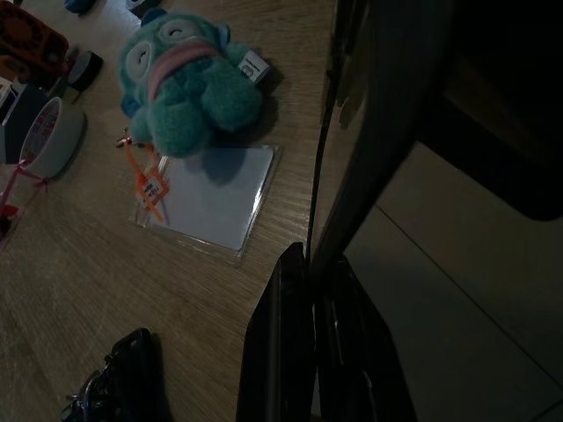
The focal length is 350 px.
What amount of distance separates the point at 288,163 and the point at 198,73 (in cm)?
6.9

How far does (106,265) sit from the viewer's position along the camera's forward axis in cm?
24.0

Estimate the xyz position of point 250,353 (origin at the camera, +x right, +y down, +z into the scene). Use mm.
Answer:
(-6, 26, 67)

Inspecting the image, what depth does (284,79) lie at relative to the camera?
19.2 centimetres

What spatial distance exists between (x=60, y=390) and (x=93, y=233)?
0.351 feet

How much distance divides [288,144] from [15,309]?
0.290 meters

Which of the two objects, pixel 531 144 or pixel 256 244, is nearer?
pixel 531 144

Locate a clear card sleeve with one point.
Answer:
(212, 196)

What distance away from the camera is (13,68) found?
43.2 cm

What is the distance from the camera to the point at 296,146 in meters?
0.173

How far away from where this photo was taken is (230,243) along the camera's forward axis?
178mm

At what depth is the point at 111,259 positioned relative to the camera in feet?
0.781

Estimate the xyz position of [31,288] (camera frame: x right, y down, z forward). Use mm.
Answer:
(-214, 64, 296)

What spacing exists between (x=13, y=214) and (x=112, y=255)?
0.231m

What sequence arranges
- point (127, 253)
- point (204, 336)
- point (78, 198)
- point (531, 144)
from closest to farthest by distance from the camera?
point (531, 144) → point (204, 336) → point (127, 253) → point (78, 198)

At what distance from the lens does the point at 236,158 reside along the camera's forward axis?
19.3 cm

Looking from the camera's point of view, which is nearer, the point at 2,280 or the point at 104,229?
the point at 104,229

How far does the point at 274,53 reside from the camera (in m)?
0.206
